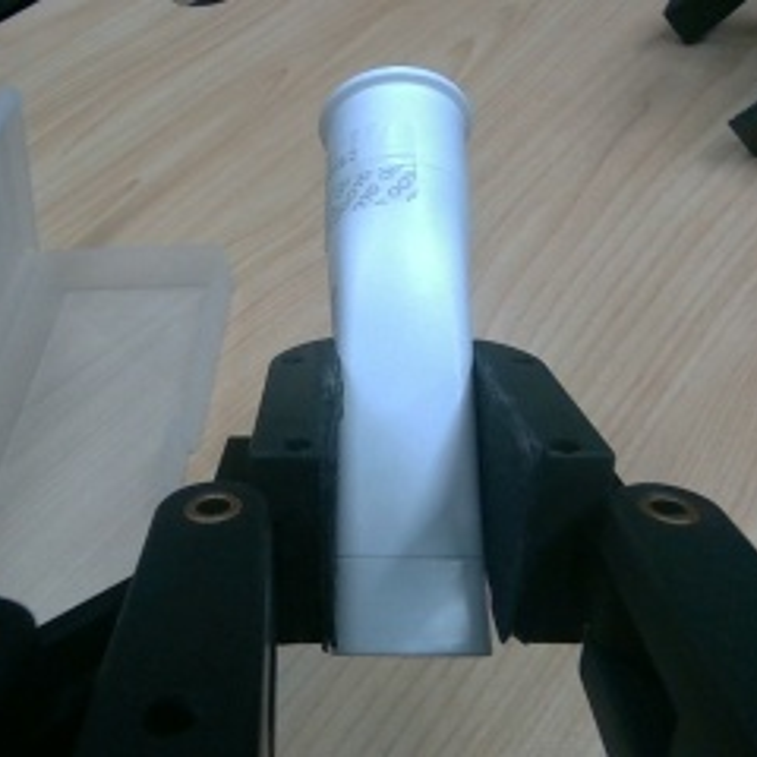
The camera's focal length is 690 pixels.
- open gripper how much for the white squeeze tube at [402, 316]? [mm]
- about 18 millimetres
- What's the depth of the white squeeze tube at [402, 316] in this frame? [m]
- about 0.097 metres
